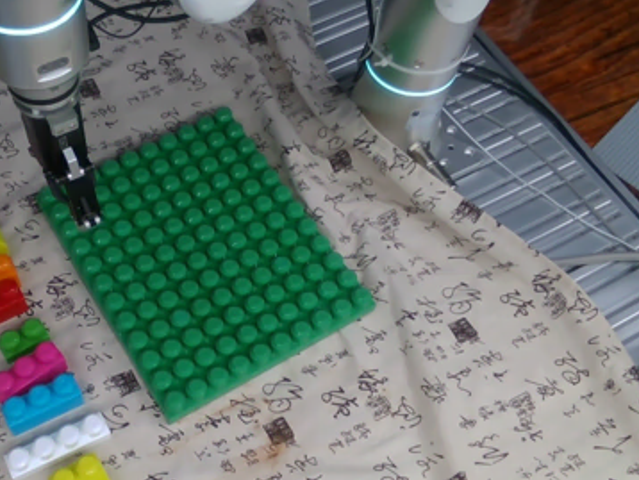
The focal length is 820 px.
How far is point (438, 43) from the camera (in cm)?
99.7
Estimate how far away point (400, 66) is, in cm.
104.3
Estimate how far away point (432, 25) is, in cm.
97.2
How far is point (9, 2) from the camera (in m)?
0.650
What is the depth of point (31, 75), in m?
0.725
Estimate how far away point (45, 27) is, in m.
0.685
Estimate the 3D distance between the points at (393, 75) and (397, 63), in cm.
2.2
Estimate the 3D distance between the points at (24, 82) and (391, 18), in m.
0.499
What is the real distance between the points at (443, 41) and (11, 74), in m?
0.544
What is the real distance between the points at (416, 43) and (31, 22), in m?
0.527
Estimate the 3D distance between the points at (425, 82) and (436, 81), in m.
0.015
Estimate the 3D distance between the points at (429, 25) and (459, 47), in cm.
6.9
